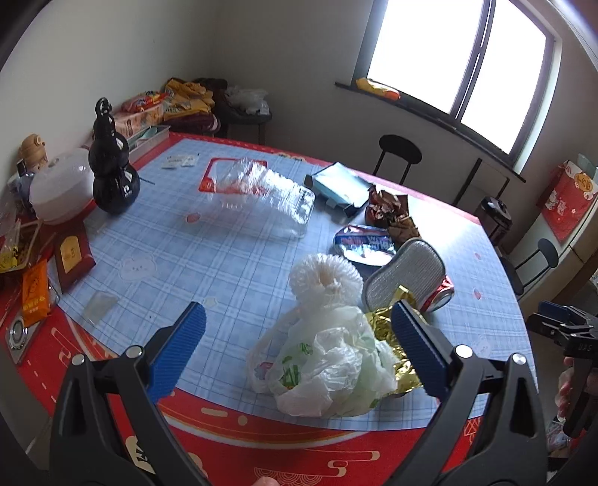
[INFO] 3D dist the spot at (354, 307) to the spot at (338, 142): 1234 mm
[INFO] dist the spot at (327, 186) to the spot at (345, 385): 410 mm
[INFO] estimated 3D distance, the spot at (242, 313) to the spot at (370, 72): 1418 mm
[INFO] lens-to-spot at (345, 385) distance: 174 mm
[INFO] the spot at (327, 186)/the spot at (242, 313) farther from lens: The spot at (327, 186)
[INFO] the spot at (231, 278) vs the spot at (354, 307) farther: The spot at (231, 278)
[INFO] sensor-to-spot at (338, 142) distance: 1267 mm
